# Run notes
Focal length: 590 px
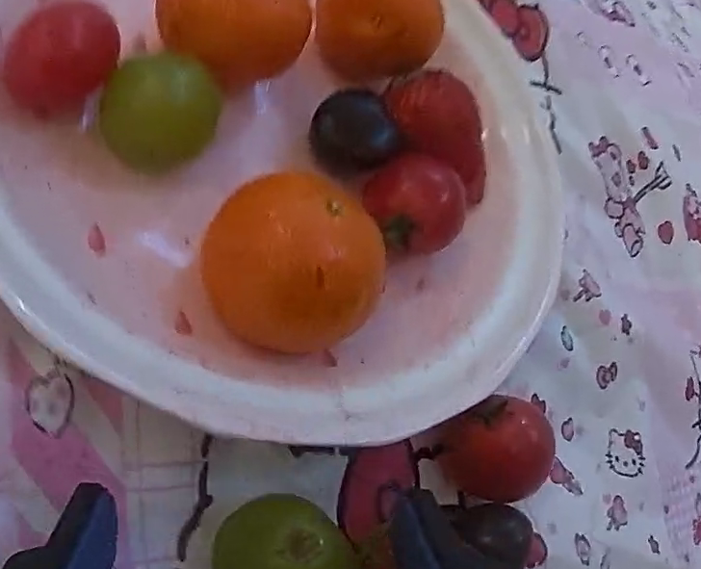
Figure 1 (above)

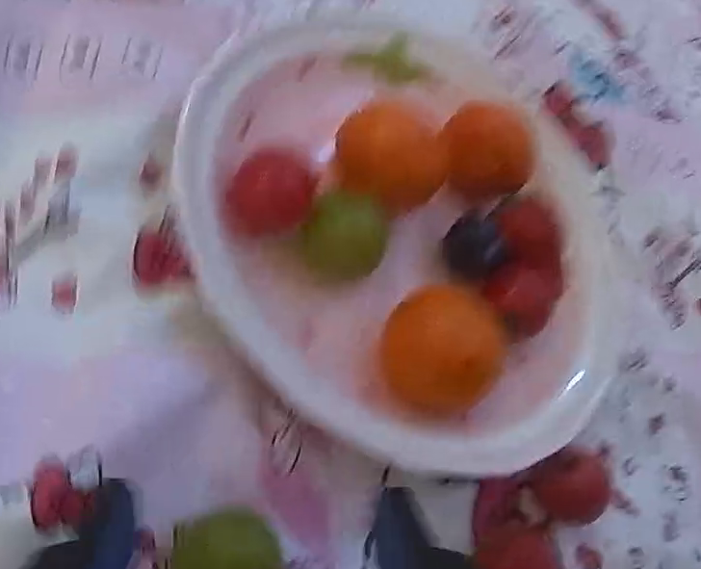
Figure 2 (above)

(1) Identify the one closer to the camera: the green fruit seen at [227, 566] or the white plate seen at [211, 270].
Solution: It looks like the green fruit is nearer.
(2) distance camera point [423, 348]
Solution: 190 mm.
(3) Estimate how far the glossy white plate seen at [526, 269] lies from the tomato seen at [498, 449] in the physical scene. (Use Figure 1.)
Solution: I get 61 mm.
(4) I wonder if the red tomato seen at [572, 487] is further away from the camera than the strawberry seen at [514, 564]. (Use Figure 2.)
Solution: yes
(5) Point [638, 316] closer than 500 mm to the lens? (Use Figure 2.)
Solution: yes
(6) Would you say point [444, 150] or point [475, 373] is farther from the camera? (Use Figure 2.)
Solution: Point [444, 150] sits farther back.
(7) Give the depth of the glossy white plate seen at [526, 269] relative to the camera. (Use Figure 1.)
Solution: Roughly 183 mm.
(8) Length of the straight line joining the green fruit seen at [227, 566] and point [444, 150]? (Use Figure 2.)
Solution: I get 167 mm.
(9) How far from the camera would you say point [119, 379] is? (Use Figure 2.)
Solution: That's 157 mm.
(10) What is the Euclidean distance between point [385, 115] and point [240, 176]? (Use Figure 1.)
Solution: Close to 48 mm.
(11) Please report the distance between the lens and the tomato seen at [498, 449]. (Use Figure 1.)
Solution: Close to 147 mm.
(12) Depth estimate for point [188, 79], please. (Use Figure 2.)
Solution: Somewhere near 209 mm.
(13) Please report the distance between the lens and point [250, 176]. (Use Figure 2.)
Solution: About 194 mm.
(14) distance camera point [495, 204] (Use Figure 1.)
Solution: About 199 mm from the camera.
